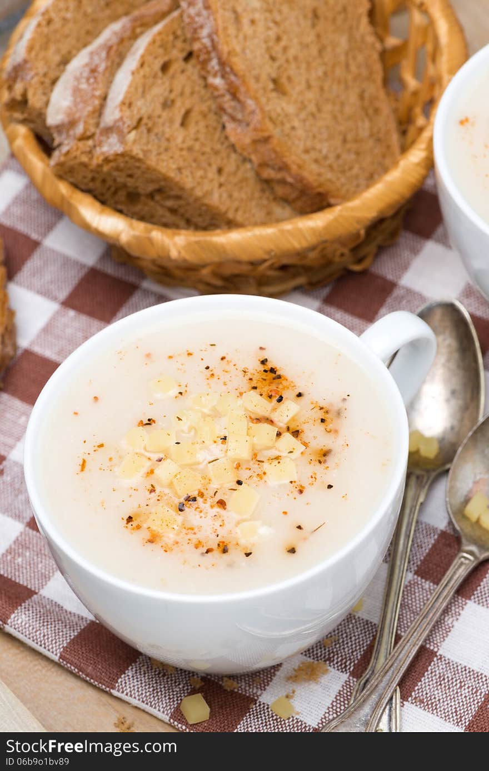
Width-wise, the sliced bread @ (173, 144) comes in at 0.08 m.
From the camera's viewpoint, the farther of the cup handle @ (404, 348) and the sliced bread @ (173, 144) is the sliced bread.
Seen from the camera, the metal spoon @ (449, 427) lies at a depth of 0.49 m.
